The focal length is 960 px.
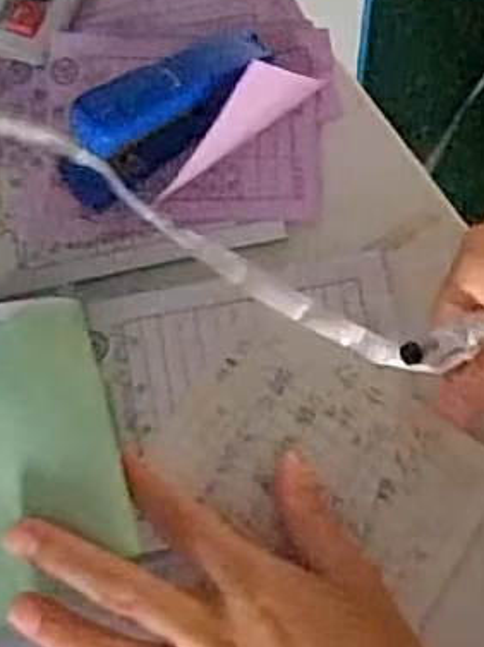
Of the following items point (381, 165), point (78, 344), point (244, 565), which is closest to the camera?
point (244, 565)

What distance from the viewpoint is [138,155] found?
0.442 meters

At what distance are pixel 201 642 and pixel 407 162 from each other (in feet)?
0.750

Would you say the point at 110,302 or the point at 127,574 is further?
the point at 110,302

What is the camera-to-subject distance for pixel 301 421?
0.420 meters

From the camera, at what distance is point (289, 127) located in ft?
1.481

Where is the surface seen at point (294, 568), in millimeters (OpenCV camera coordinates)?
(20, 89, 374)

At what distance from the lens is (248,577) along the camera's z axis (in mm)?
368

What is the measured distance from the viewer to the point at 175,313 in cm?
42.9

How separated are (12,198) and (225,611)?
0.679 ft

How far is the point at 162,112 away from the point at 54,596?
0.200m

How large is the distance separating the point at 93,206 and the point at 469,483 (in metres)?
0.205

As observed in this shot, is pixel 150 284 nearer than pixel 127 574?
No

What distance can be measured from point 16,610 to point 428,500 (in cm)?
16.7

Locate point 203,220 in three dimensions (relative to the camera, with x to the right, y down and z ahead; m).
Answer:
(-0.018, -0.048, 0.440)

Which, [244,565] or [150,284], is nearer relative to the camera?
[244,565]

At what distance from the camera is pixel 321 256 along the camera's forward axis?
433 mm

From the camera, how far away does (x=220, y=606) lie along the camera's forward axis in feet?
1.215

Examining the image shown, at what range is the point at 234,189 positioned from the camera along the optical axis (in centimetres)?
44.3

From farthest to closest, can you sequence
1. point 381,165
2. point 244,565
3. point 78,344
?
point 381,165 > point 78,344 > point 244,565

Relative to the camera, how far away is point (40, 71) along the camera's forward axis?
0.455 meters

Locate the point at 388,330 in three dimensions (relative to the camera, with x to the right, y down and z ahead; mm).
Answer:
(65, 2, 426)

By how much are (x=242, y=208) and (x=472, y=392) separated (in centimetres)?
13.4
